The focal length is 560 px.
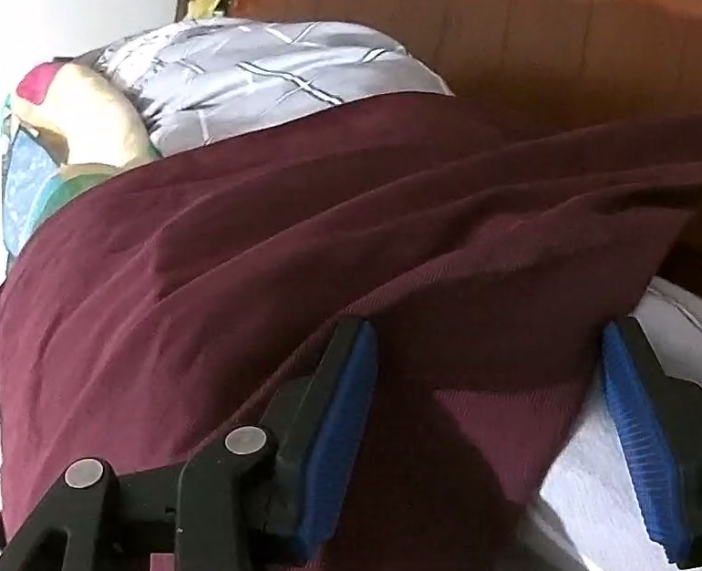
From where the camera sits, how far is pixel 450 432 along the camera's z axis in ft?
0.369

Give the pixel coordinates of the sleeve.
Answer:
[337,230]

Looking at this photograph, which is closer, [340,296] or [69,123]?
[340,296]

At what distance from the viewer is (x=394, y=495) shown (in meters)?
0.106

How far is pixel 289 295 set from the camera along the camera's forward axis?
0.421 ft

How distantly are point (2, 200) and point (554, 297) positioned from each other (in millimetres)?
951

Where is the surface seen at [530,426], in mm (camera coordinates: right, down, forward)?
(36, 30, 110)

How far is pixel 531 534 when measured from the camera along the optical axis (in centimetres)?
10.6

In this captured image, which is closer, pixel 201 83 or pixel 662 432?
pixel 662 432

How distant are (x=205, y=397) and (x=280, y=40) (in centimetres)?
41.7

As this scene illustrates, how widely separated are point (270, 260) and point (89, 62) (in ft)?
2.524

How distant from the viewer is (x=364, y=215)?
0.138 meters

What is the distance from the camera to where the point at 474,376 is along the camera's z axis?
0.377 feet

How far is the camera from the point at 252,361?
12.3 cm

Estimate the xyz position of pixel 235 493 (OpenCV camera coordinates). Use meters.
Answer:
(-0.017, 0.029, 0.073)

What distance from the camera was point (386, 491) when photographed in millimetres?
107

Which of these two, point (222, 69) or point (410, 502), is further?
point (222, 69)

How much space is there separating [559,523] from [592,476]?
0.012 metres
